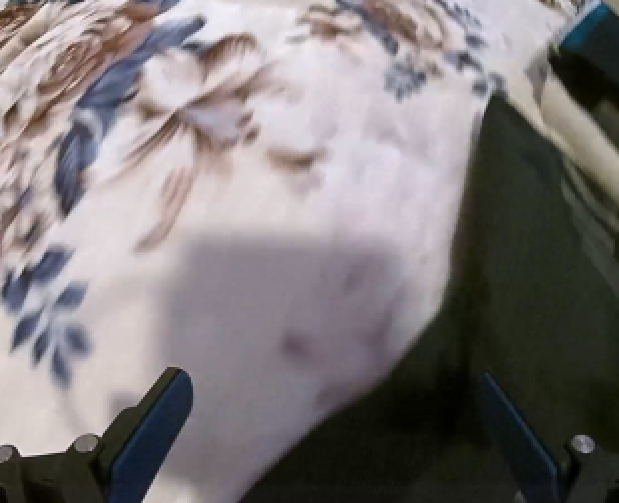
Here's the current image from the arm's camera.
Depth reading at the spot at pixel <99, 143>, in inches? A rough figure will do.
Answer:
Roughly 6 in.
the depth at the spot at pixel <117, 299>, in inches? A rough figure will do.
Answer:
Roughly 5 in.
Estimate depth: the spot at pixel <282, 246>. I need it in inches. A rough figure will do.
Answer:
Roughly 6 in.
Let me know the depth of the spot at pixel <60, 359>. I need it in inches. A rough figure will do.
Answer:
Roughly 5 in.
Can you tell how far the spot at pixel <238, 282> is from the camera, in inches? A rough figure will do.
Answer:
Roughly 6 in.
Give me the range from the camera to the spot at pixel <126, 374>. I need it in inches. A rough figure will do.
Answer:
Roughly 5 in.
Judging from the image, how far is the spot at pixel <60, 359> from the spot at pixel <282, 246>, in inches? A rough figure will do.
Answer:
Roughly 5 in.
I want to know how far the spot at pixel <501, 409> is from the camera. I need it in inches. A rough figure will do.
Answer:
Roughly 3 in.
